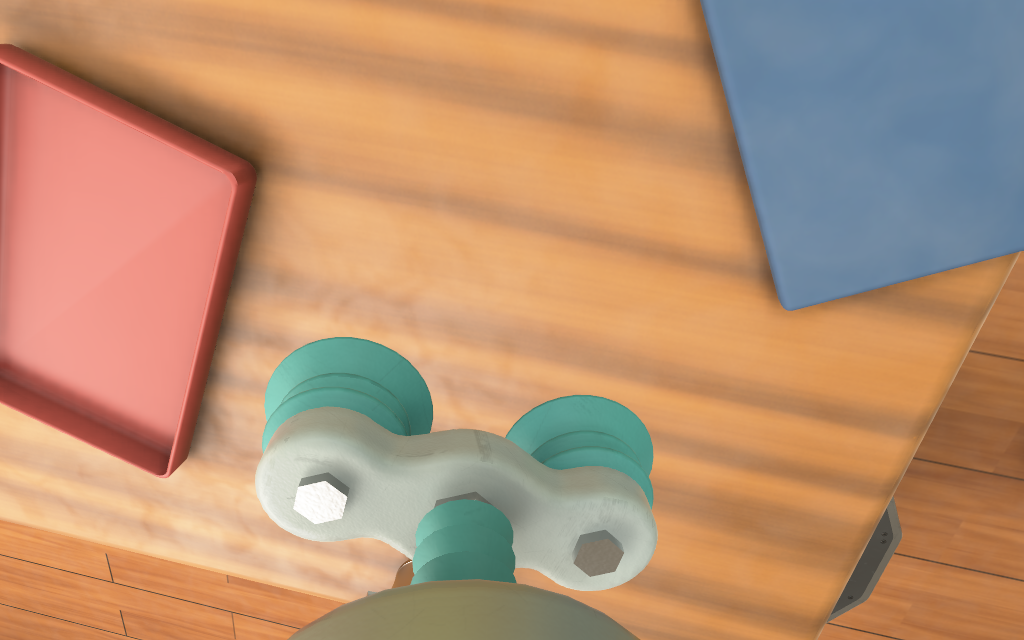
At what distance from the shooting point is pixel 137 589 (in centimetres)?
185.3

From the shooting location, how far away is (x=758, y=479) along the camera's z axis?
13.89 inches

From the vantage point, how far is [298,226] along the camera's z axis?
0.333 meters

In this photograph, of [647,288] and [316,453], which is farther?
[647,288]

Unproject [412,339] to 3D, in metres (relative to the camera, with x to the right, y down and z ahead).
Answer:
(-0.055, 0.011, 0.352)

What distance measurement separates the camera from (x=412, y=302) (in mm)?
342

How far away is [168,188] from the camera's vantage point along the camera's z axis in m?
0.334

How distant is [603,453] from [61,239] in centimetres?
37.0

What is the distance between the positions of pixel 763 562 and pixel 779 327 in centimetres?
15.6

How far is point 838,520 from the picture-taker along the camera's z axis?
1.167 feet

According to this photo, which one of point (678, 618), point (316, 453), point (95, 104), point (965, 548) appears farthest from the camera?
point (965, 548)

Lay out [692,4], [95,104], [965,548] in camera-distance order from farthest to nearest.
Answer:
[965,548], [95,104], [692,4]

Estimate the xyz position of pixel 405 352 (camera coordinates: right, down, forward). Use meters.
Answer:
(-0.059, 0.018, 0.357)

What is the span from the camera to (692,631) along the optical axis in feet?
1.357

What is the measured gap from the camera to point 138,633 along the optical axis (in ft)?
6.407

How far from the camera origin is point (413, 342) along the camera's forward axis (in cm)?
35.3

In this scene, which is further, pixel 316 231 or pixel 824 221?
pixel 316 231

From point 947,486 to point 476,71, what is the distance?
135.7 cm

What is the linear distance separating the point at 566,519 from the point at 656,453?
10.27 inches

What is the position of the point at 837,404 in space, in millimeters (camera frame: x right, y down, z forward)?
(165, 43, 324)

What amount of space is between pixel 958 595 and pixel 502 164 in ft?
5.111

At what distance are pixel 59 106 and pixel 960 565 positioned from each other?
5.377 feet

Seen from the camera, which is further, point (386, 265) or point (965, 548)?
point (965, 548)
